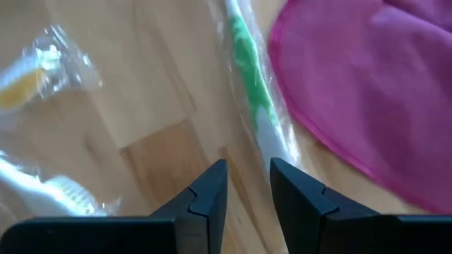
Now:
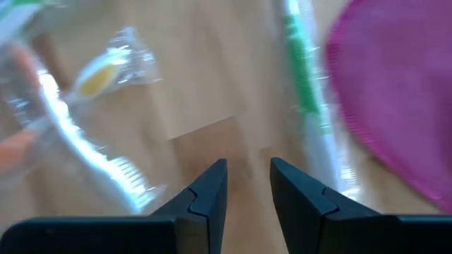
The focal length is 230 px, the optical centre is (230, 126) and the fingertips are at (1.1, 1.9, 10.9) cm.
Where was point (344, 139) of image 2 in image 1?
[291, 129]
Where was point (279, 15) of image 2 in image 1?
[225, 16]
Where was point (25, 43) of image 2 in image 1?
out of view
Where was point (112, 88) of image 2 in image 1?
[43, 96]
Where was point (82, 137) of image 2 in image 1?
[6, 158]
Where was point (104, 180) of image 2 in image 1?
[46, 203]
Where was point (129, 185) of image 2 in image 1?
[76, 205]
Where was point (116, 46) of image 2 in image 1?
[43, 48]
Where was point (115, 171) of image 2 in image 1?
[56, 192]
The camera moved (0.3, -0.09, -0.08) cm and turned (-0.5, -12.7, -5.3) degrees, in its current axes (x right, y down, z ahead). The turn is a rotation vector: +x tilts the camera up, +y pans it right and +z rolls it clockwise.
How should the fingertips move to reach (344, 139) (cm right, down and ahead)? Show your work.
Match in image 1: (291, 129)
Lens distortion: small
Without the rotation = (291, 129) rotated by (0.5, 12.7, 5.3) degrees = (349, 136)
Parallax in x = 349 - 344 = 5 px, too small to triangulate
Depth by eye ≈ 11.7 cm
Right of the camera = (x - centre x) × depth / focal length = (344 - 230) × 11.7 / 230 = 5.8 cm
Down from the camera = (y - centre y) × depth / focal length = (139 - 126) × 11.7 / 230 = 0.7 cm
Offset = (right, down, depth) - fingertips = (5.8, 0.7, 11.7) - (1.1, 1.9, 10.9) = (4.7, -1.2, 0.8) cm
If I closed now, would that point be between the fingertips? maybe
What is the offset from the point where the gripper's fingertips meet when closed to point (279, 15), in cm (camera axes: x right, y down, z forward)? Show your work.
Match in image 1: (225, 16)
Lens distortion: small
Without the rotation = (225, 16) rotated by (0.5, 12.7, 5.3) degrees = (287, 13)
Parallax in x = 287 - 279 = 8 px, too small to triangulate
Depth by eye ≈ 11.7 cm
Right of the camera = (x - centre x) × depth / focal length = (279 - 230) × 11.7 / 230 = 2.5 cm
Down from the camera = (y - centre y) × depth / focal length = (15 - 126) × 11.7 / 230 = -5.6 cm
Offset = (right, down, depth) - fingertips = (2.5, -5.6, 11.7) - (1.1, 1.9, 10.9) = (1.4, -7.5, 0.8) cm
If I closed now, would that point be between the fingertips? no
